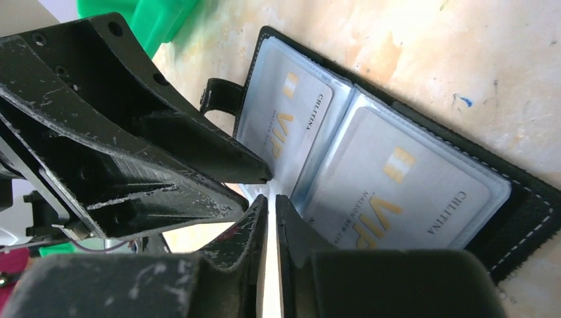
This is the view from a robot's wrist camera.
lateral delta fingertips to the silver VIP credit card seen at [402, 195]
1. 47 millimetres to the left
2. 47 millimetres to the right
2
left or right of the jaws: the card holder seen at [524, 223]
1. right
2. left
1
